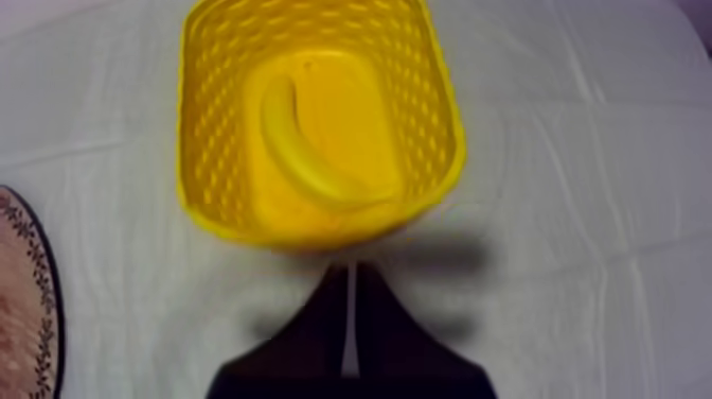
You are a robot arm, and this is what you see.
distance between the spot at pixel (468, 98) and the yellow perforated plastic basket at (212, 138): 23cm
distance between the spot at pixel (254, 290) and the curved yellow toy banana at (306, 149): 12cm
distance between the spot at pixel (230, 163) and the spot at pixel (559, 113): 31cm
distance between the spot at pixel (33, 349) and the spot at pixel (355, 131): 36cm
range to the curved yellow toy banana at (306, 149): 33cm
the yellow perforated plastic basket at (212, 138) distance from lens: 28cm
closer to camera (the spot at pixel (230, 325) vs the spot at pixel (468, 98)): The spot at pixel (230, 325)
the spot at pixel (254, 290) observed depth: 31cm
